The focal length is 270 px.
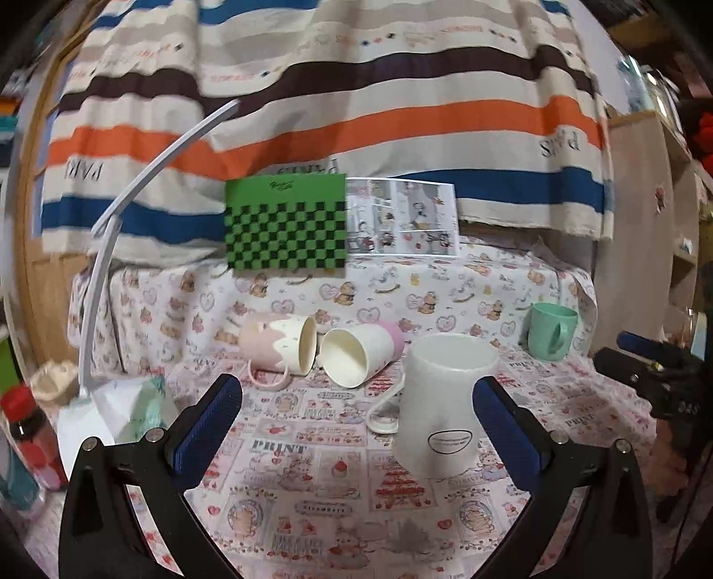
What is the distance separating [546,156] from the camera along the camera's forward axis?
0.38 m

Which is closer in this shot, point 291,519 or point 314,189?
point 291,519

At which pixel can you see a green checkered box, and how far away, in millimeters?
(287, 222), 352 millimeters

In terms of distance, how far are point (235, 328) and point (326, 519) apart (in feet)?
1.06

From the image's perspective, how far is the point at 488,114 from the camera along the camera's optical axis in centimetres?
37.9

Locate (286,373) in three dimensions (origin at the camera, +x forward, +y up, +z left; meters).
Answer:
(0.326, -0.094, 0.086)

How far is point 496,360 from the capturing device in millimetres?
180

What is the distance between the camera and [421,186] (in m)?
0.50

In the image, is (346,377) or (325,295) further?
(325,295)

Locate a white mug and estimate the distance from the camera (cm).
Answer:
[445,405], 17.6 cm

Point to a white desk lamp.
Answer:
(108, 247)

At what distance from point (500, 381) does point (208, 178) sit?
1.808ft

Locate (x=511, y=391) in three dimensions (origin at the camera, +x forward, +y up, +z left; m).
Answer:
(0.311, -0.127, -0.211)

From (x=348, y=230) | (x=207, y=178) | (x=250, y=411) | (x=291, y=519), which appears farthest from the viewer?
(x=348, y=230)

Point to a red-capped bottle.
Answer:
[31,437]

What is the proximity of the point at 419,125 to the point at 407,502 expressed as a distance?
0.57 metres

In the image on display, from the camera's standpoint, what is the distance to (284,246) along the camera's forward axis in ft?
1.19

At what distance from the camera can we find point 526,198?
41.5cm

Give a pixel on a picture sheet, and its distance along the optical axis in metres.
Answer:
(401,218), 0.492 metres

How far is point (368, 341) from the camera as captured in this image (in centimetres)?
32.5

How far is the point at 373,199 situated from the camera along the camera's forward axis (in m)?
0.49

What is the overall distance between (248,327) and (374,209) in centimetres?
30.6
